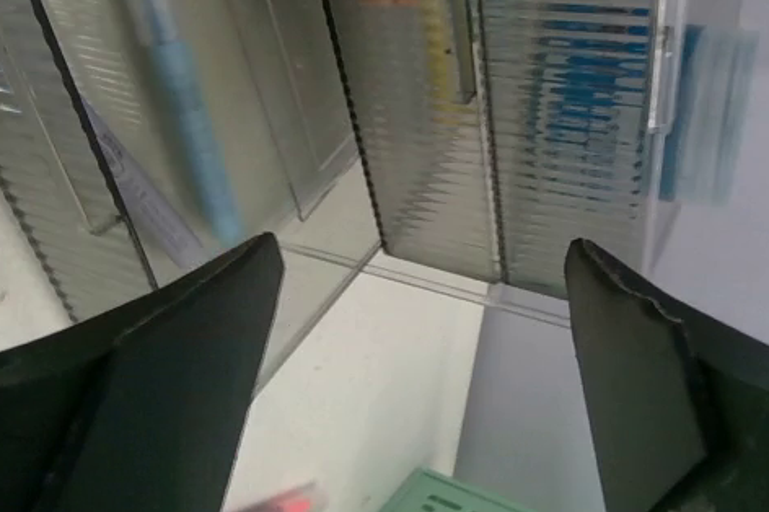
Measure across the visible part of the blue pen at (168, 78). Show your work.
True span ~ 1.7 cm
Edge pixels: (151, 84), (195, 70)
Span in the image = sqrt((195 - 151)**2 + (84 - 70)**2) = 46 px
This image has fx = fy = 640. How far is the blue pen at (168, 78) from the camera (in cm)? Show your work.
Distance = focal length * true span / span in the image = 640 * 1.7 / 46 = 23.7 cm
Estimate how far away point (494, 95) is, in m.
0.191
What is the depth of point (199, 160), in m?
0.235
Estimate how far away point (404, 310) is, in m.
0.422
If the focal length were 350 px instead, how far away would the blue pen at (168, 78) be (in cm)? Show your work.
Distance = focal length * true span / span in the image = 350 * 1.7 / 46 = 12.9 cm
